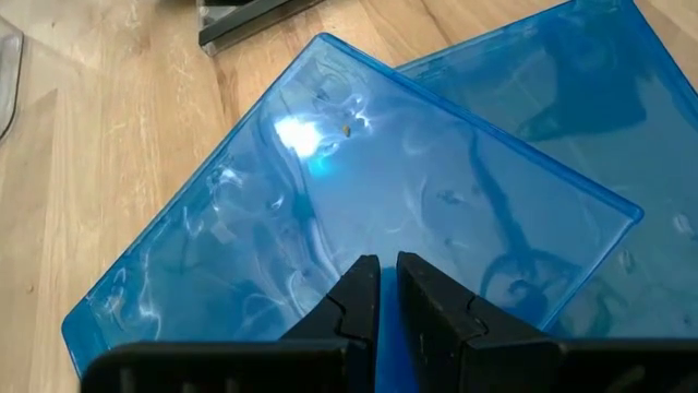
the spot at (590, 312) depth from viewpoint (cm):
10.1
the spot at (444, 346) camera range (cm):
6.8
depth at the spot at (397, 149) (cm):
13.1
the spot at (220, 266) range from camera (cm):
14.1
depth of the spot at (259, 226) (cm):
14.1
